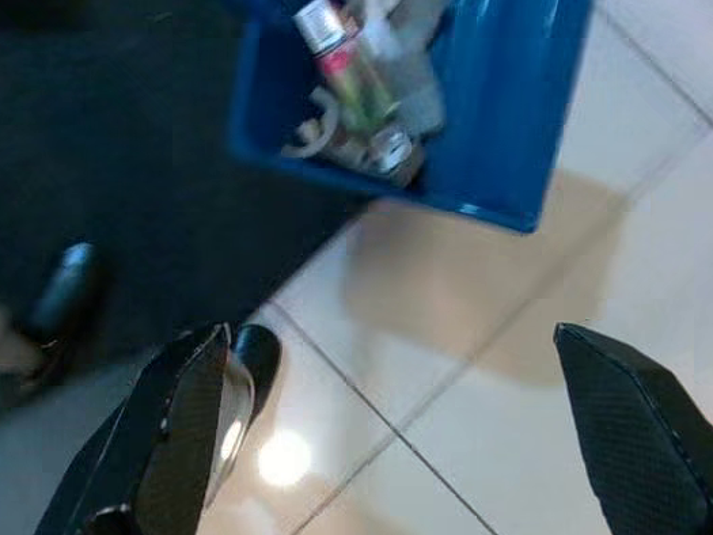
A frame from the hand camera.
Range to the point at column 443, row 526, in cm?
It's 65.2 cm away.
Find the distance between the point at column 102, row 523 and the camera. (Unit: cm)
Close to 6.4 cm.
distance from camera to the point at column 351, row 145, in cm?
Maybe 53.0 cm.
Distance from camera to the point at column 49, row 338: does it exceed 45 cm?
Yes
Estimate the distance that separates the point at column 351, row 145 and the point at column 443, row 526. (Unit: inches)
My estimate is 18.1 in.
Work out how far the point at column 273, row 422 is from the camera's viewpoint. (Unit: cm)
Roughly 66.7 cm from the viewpoint.
